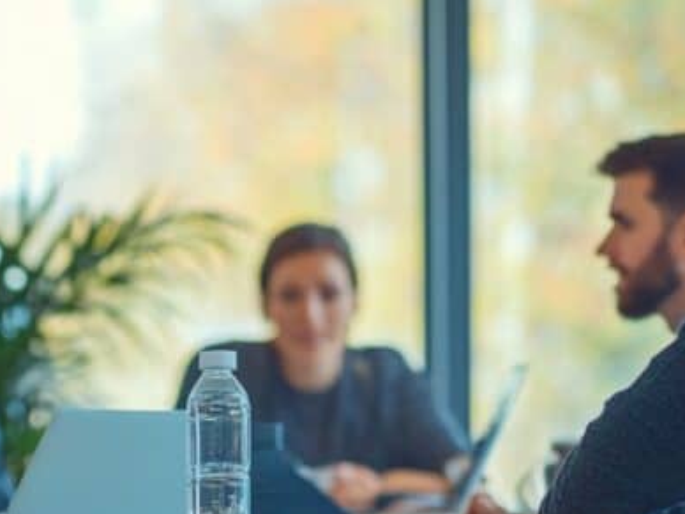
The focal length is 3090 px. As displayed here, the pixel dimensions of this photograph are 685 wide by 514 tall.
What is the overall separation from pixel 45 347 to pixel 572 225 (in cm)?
147

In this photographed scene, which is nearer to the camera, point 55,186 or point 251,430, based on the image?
point 251,430

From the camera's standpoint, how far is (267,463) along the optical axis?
4921 millimetres

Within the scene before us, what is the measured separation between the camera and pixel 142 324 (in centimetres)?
844

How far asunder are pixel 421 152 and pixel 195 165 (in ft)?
2.07

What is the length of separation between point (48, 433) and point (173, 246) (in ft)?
14.4

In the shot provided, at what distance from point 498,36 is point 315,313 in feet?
4.54

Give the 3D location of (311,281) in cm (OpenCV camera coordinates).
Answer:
(-8, 6, 756)

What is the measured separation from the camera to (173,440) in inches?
158

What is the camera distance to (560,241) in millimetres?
8415

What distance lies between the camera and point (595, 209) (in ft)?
27.4

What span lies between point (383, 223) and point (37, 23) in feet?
3.82

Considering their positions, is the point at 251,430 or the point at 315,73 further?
the point at 315,73

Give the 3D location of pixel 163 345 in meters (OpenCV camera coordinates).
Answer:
(-0.49, 0.24, 8.49)

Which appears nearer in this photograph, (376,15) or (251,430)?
(251,430)

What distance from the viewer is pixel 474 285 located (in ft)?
27.8

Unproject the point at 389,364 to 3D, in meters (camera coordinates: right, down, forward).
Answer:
(0.11, 0.26, 7.51)

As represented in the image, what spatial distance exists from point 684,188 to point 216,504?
1.92 metres

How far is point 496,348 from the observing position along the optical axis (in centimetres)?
847

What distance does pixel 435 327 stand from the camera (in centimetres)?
846

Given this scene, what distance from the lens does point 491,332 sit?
8.47 meters
